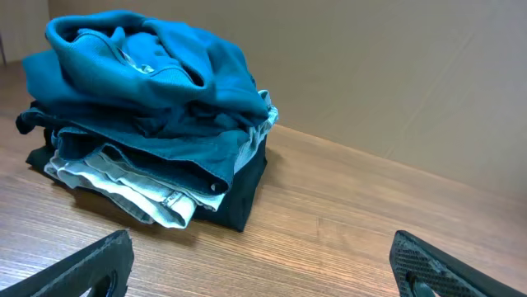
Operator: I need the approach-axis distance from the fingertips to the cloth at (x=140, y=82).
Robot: 18.1 cm from the fingertips.
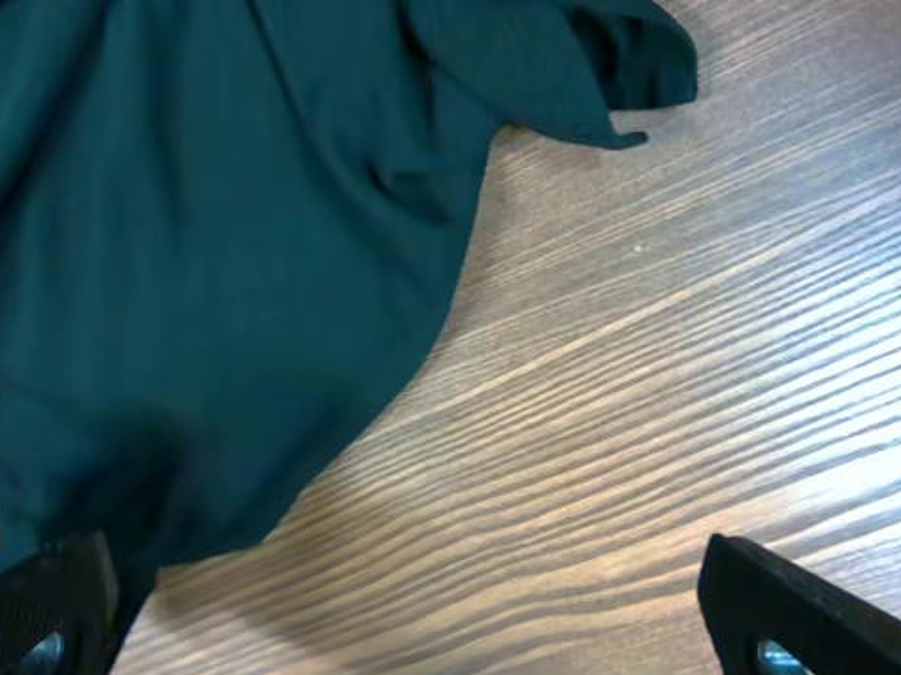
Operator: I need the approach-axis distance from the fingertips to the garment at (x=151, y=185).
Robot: 25.3 cm from the fingertips.
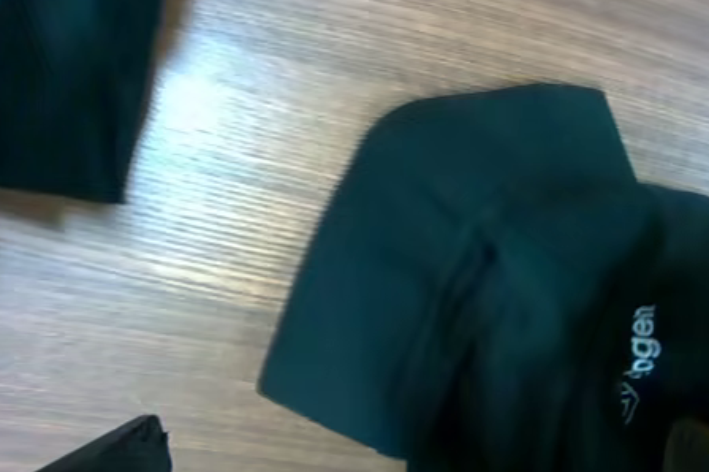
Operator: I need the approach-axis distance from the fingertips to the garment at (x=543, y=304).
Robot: 11.1 cm from the fingertips.
